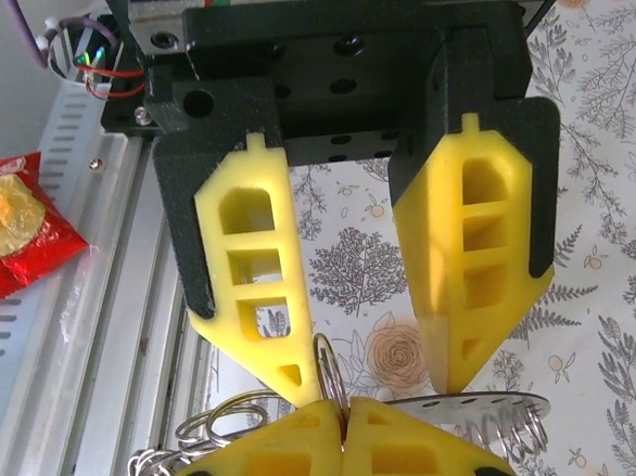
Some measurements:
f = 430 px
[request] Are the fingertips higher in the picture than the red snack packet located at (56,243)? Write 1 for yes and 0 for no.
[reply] 0
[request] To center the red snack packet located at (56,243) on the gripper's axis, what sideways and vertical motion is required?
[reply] 7.0 inches to the left; 1.3 inches down
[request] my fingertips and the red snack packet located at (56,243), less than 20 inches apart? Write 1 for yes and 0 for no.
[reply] 1
